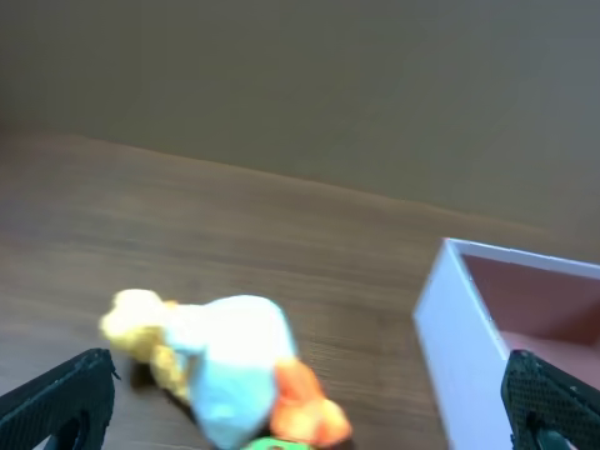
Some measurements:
What's the distance from the claw tips to the orange elephant toy at (308, 419)?
0.168 m, roughly.

